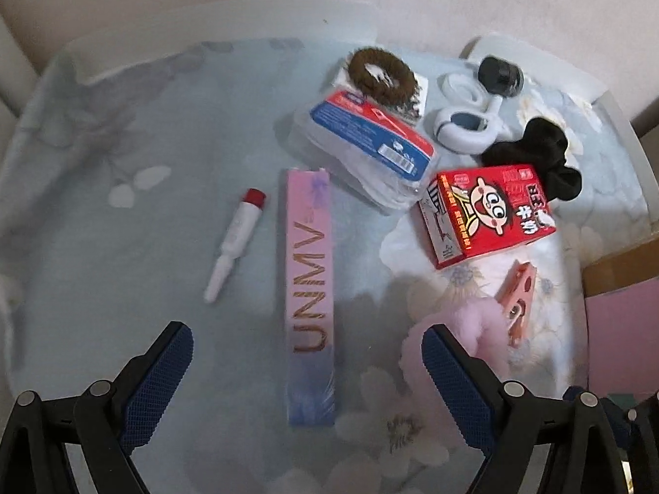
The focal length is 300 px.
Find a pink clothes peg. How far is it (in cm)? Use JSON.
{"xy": [518, 301], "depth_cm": 14.1}
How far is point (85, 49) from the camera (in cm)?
15.6
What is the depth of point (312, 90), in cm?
17.8
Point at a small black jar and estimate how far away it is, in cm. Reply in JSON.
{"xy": [500, 75], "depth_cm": 18.8}
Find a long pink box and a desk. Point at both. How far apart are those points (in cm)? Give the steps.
Long pink box: pixel (310, 296), depth ~ 14.1 cm
Desk: pixel (122, 256), depth ~ 13.9 cm
Difference in the image plane ~ 10.2 cm
Depth difference = 14.1 - 13.9 = 0.2 cm
Distance = sqrt(difference in the image plane**2 + depth difference**2) = sqrt(10.2**2 + 0.2**2) = 10.2 cm
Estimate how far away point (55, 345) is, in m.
0.121
